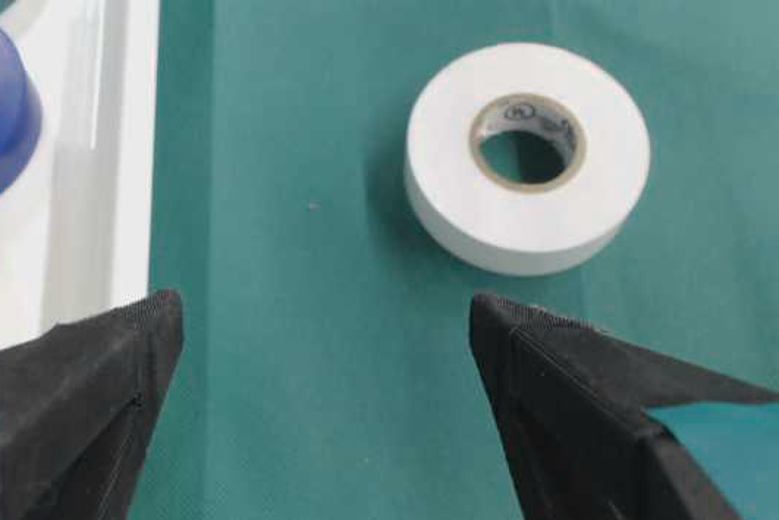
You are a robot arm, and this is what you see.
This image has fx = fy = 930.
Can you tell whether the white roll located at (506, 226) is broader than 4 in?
no

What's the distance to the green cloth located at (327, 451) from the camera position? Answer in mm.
Maybe 276 mm.

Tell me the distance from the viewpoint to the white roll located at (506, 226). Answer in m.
0.284 m, roughly.

